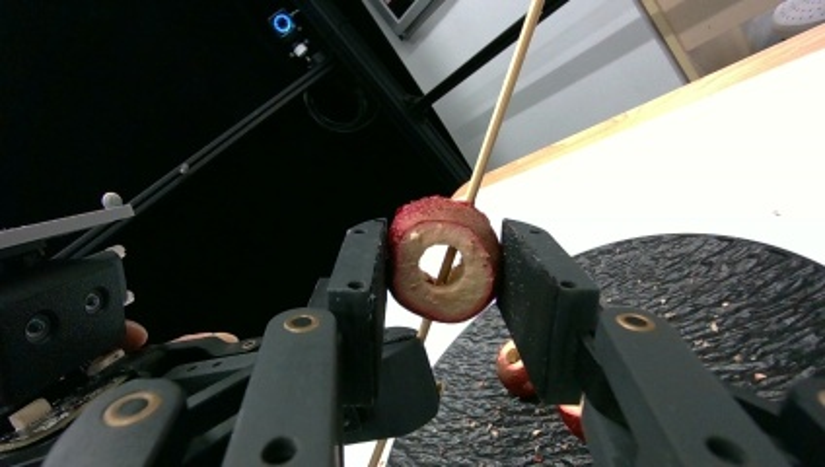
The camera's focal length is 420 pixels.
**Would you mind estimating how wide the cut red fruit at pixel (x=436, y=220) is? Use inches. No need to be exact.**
Roughly 1 inch.

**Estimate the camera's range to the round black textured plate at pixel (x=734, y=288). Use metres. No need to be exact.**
0.17 metres or so.

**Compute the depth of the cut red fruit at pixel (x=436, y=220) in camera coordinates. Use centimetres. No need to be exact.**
Close to 10 centimetres.

